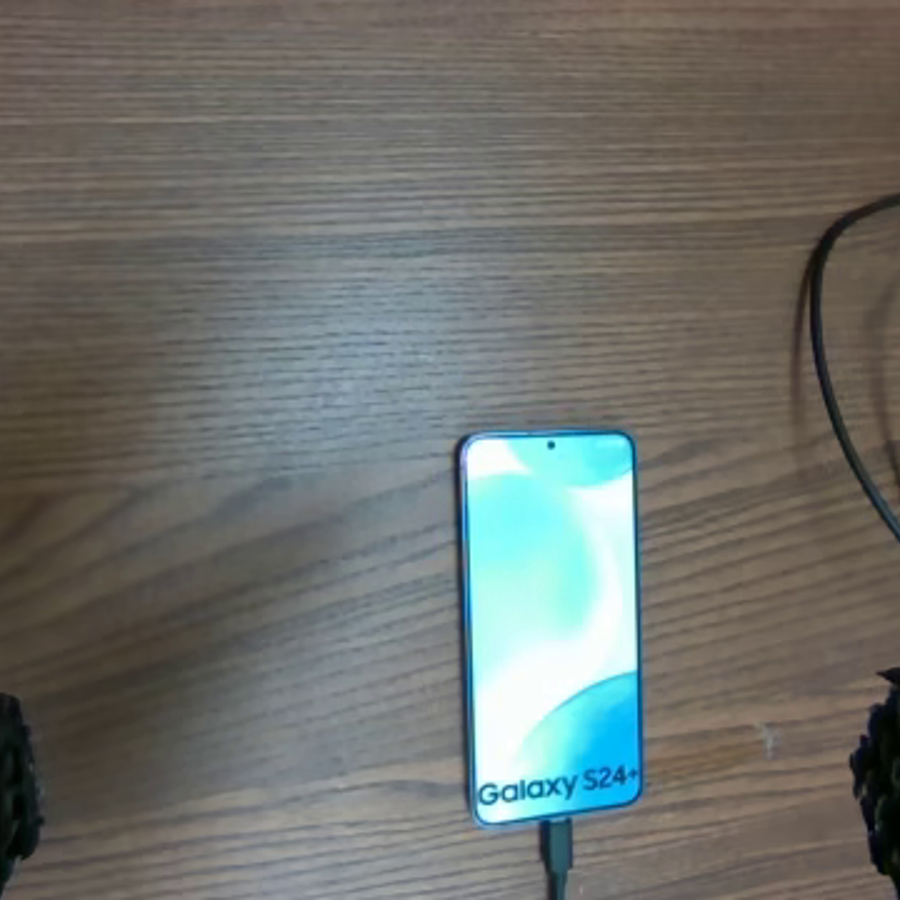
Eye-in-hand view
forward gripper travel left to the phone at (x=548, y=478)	21.9 cm
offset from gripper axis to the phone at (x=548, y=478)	Right: 5.0 cm; down: 8.2 cm
